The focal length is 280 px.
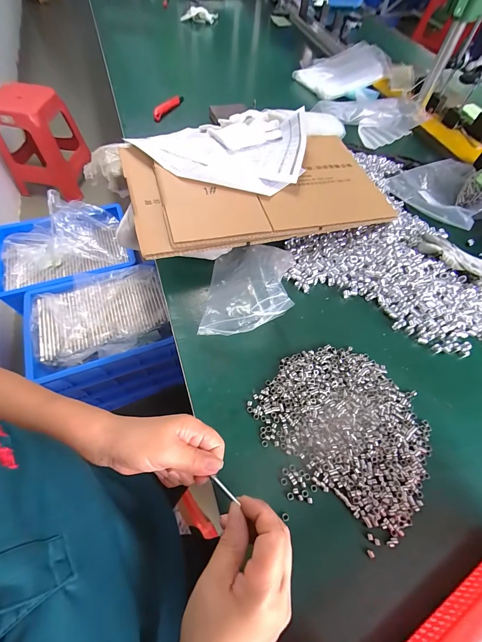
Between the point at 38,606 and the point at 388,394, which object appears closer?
the point at 38,606

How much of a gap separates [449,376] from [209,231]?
428 mm

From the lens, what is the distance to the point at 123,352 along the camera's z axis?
2.462ft

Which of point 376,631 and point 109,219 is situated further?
point 109,219

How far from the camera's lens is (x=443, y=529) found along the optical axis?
313 millimetres

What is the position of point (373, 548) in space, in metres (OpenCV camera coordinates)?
(0.144, 0.247, 0.303)

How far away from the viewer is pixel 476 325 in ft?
1.498

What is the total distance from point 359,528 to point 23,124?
2077 millimetres

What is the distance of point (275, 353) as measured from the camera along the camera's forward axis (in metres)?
0.416

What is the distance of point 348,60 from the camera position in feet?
2.693

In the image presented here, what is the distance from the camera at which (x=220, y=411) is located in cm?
36.7

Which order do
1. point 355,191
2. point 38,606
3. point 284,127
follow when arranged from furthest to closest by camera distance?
point 284,127, point 355,191, point 38,606

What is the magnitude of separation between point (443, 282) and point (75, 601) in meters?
0.595

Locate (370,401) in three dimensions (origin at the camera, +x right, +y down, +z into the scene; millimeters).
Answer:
(178, 110, 382)

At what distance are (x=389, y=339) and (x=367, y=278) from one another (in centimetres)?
11.1

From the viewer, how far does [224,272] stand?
47.6cm

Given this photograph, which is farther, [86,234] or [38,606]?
[86,234]

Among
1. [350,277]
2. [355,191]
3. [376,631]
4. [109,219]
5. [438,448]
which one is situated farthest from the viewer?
[109,219]

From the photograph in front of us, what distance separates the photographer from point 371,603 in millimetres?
276

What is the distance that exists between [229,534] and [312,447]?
0.152 metres

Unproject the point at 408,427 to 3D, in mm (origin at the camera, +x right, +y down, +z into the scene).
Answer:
(222, 142, 370)

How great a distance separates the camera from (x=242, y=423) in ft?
1.185

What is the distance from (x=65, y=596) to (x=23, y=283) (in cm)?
95.6
